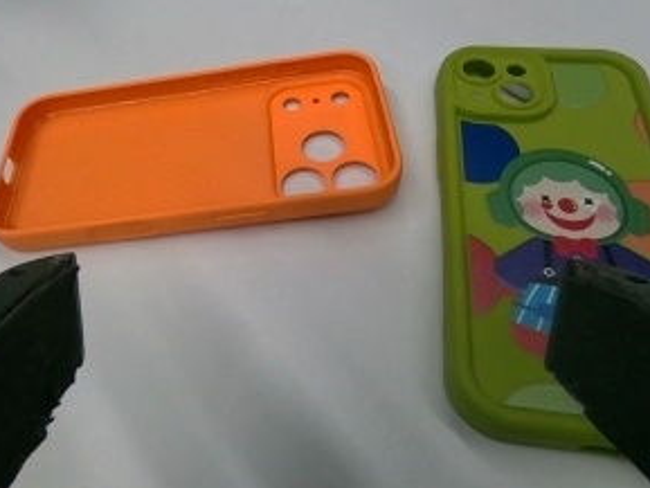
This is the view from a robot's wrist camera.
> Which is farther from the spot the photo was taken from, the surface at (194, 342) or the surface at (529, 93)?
the surface at (529, 93)
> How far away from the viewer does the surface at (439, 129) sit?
about 19.0 cm
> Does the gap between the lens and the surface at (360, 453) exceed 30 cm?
no
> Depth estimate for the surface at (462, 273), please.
about 15.4 cm
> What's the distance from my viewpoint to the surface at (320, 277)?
about 16.4 cm
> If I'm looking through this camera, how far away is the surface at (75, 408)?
about 14.0 cm
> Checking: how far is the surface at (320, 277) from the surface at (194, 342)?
about 4.6 cm
